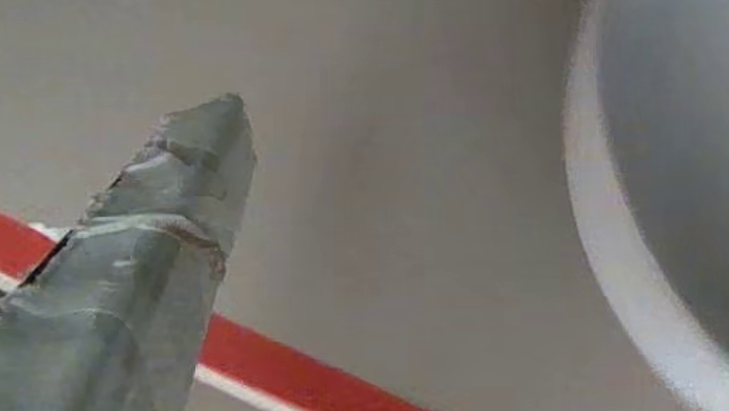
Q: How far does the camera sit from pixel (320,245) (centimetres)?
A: Looks like 17.9 cm.
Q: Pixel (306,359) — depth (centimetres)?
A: Roughly 17.1 cm from the viewpoint.
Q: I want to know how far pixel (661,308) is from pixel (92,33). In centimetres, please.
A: It comes to 12.3 cm.
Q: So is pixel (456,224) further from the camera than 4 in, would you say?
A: yes
